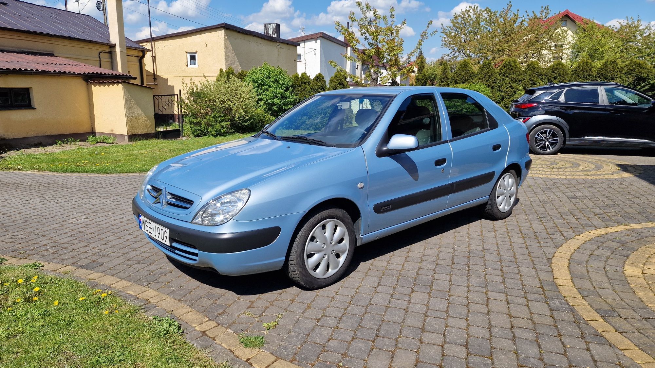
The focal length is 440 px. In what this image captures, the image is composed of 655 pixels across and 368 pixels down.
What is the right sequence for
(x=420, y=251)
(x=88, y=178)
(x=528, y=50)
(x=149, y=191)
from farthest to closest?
(x=528, y=50)
(x=88, y=178)
(x=420, y=251)
(x=149, y=191)

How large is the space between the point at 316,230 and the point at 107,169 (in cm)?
748

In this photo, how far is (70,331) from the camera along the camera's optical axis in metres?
3.09

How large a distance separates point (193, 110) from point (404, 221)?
1361 centimetres

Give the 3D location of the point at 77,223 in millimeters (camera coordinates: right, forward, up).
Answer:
(-3334, 5812, -531)

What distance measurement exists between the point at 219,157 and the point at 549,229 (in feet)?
13.9

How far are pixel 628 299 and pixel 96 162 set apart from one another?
10.6 metres

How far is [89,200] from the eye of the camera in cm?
703

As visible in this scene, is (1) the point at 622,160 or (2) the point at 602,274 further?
(1) the point at 622,160

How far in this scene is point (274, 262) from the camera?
354 centimetres

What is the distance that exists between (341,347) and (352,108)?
259 centimetres

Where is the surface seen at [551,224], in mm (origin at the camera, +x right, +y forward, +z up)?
(3001, 5836, -537)

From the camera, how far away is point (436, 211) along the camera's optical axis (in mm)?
4816

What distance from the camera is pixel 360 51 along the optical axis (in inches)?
804

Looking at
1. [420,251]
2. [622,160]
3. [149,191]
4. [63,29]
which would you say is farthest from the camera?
[63,29]

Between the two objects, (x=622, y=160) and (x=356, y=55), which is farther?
(x=356, y=55)

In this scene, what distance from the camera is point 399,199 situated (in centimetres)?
428

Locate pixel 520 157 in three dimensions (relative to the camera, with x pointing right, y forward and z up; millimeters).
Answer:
(2579, 5812, 352)

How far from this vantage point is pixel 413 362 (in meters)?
2.86

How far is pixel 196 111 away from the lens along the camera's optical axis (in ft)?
53.8

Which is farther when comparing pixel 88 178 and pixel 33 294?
pixel 88 178

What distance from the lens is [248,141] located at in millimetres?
4914

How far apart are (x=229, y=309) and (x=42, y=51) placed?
60.0ft
